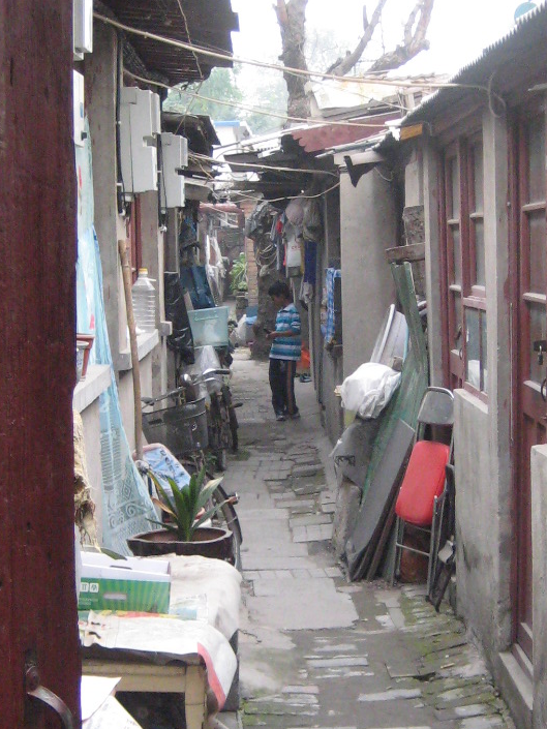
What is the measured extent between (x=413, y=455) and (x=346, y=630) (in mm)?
1630

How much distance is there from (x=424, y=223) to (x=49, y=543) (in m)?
9.66

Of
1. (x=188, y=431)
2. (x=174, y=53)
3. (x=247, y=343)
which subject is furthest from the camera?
(x=247, y=343)

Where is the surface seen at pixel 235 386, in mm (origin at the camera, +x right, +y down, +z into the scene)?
(-730, 424, 26747)

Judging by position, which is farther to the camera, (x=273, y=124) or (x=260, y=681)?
(x=273, y=124)

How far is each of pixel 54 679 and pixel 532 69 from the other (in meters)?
5.29

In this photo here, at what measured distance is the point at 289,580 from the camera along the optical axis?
10642 mm

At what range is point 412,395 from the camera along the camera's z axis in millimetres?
10985

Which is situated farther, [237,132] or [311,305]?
[237,132]

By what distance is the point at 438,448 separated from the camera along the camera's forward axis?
33.2 feet

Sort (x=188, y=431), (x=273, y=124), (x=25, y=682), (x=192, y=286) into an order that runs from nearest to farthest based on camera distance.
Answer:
(x=25, y=682) → (x=188, y=431) → (x=192, y=286) → (x=273, y=124)

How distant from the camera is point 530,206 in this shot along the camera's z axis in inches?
274

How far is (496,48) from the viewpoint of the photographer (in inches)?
243

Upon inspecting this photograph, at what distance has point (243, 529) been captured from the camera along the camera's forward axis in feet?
41.4

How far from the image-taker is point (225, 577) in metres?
6.67

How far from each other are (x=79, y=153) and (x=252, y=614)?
4.12 m

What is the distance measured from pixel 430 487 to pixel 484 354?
1.97 metres

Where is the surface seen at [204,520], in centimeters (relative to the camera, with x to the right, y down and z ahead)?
(-41, 93, 826)

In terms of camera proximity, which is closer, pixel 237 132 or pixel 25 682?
pixel 25 682

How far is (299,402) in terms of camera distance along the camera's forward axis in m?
23.8

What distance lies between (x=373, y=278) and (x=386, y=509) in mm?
4065

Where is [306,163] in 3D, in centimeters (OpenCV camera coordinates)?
(39, -233, 1657)

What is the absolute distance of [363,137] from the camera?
1395cm
